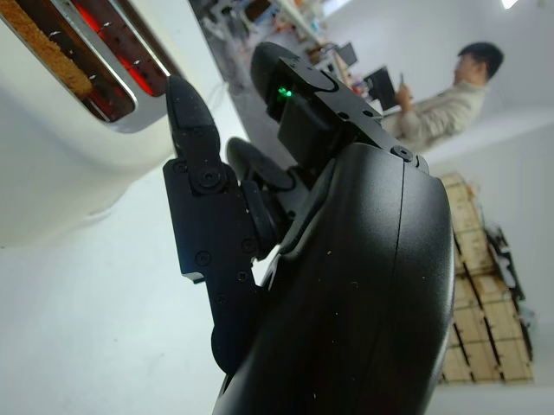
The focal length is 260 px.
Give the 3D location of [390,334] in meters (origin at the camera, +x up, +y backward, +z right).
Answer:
(-0.028, -0.057, 0.026)

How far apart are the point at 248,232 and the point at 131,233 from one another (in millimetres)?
251

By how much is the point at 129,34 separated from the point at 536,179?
146.79 inches

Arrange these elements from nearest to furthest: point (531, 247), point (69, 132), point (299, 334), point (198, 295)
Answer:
point (299, 334) < point (69, 132) < point (198, 295) < point (531, 247)

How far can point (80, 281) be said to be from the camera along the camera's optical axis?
22.5 centimetres

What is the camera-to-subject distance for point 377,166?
0.075 metres

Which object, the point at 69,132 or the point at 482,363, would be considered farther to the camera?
the point at 482,363

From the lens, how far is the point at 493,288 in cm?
266.3

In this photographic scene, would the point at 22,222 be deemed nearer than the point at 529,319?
Yes

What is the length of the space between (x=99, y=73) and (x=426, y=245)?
16.7 centimetres

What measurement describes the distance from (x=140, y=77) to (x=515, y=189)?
3.668 metres

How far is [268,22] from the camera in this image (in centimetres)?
307.1

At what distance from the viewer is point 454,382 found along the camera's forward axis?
9.555 ft

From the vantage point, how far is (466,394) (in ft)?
9.208

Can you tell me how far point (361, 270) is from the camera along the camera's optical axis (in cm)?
6.1

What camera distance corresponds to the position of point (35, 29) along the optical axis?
119mm

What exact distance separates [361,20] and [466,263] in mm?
3060

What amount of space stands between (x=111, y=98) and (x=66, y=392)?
0.217 meters

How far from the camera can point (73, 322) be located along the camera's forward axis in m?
0.211

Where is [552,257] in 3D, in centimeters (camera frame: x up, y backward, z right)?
(-54.8, -259.3, 291.3)

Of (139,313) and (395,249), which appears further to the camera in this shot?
(139,313)

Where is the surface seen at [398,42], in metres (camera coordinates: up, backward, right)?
(1.896, -3.044, 1.512)

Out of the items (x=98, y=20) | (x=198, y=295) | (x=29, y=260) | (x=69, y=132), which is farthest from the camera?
(x=198, y=295)
